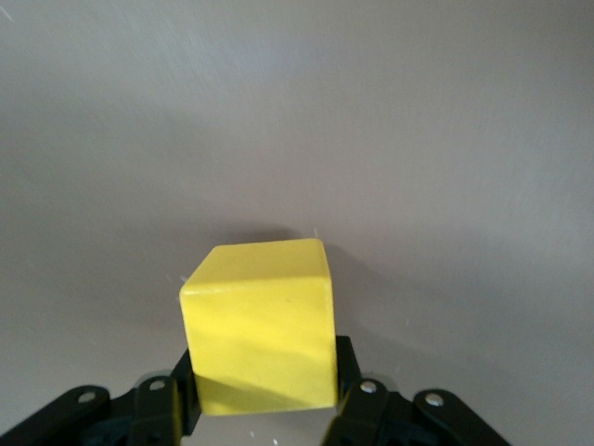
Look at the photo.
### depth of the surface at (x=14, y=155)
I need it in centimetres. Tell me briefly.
Roughly 17.7 cm from the viewpoint.

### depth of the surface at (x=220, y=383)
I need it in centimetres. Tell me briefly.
Roughly 12.4 cm from the viewpoint.

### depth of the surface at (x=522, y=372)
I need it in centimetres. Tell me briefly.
Roughly 18.5 cm from the viewpoint.

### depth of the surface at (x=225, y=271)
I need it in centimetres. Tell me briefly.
Roughly 13.1 cm from the viewpoint.

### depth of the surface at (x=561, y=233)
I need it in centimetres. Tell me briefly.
Roughly 17.1 cm from the viewpoint.

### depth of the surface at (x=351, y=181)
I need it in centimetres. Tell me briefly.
Roughly 17.2 cm from the viewpoint.

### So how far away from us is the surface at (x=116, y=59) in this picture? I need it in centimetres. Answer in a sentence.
Its depth is about 16.7 cm.

